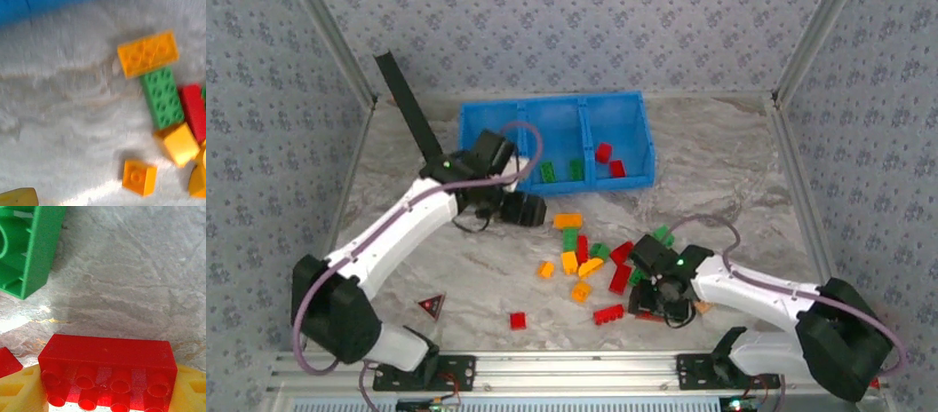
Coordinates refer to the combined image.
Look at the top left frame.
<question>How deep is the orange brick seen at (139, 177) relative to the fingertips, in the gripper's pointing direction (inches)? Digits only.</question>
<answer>4.6</answer>
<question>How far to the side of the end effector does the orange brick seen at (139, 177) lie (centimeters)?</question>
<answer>1.8 to the right</answer>
